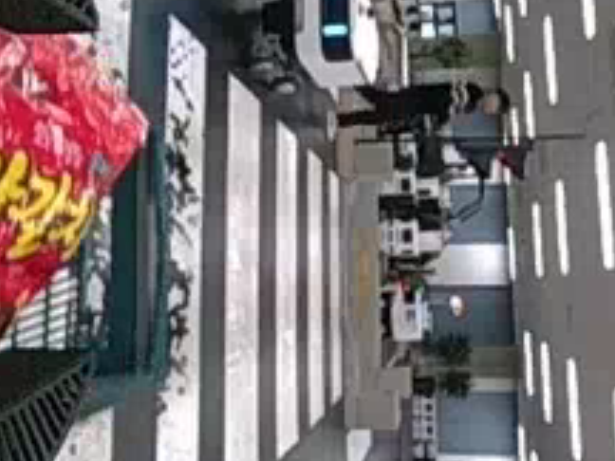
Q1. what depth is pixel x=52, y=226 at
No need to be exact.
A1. 34cm.

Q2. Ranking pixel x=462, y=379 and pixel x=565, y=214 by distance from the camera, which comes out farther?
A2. Pixel x=462, y=379.

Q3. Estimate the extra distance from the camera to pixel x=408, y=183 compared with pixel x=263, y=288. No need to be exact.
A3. 535cm.

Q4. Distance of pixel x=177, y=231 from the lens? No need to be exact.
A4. 262cm.

